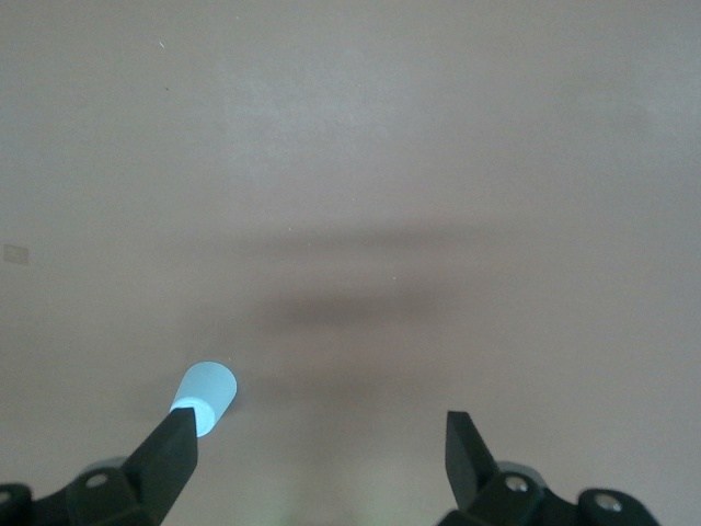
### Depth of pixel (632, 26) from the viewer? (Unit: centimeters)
52.1 cm

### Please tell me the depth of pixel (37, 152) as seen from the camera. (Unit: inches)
20.3 in

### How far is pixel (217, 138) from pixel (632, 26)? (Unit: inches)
21.0 in

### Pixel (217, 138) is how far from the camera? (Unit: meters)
0.523 m

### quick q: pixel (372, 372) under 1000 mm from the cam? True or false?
true

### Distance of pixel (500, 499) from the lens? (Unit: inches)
3.9 in

